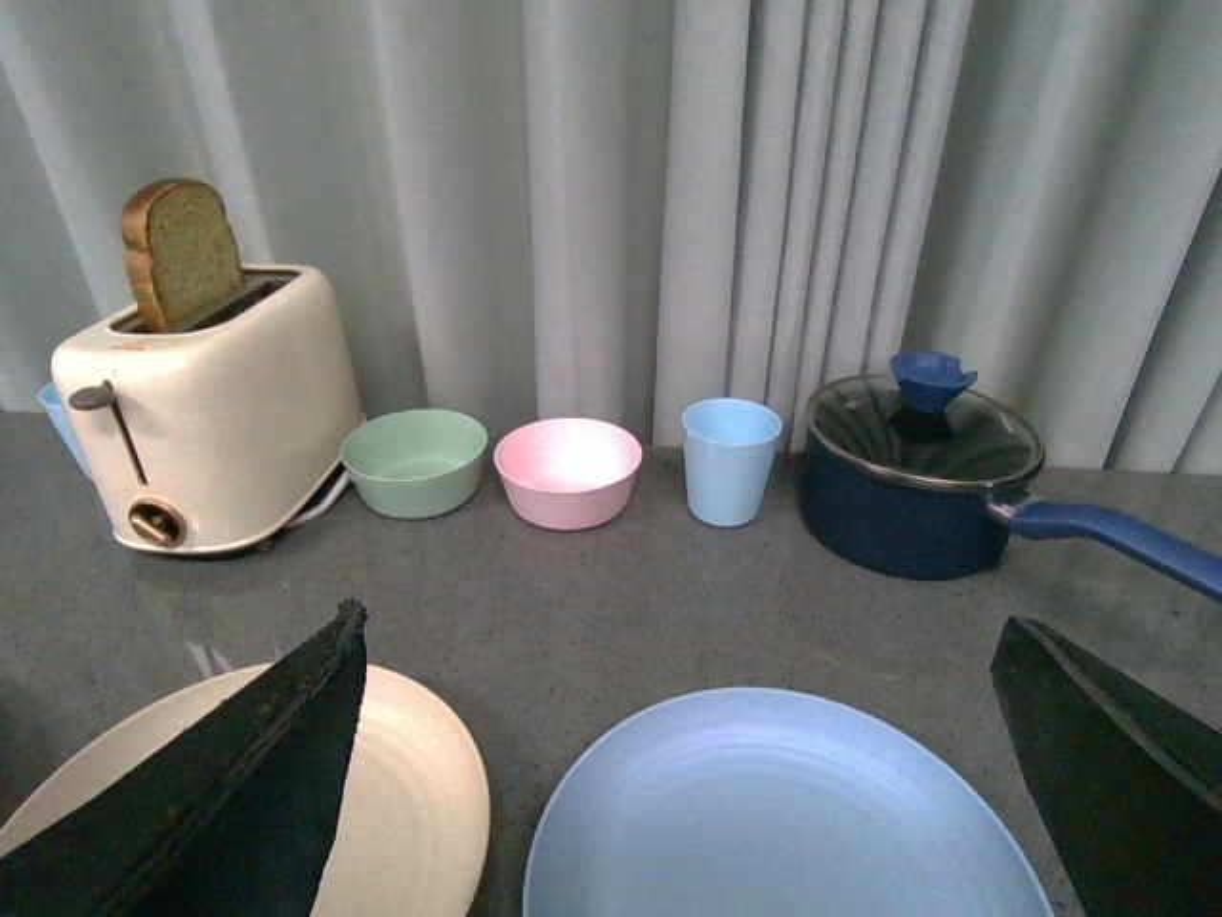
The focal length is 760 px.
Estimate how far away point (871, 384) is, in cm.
62.4
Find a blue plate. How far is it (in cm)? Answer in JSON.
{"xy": [783, 824], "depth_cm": 37.6}
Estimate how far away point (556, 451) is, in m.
0.660
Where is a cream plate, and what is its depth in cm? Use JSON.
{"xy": [411, 784], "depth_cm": 38.7}
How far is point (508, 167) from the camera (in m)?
0.622
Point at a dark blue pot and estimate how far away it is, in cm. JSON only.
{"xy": [913, 495], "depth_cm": 51.2}
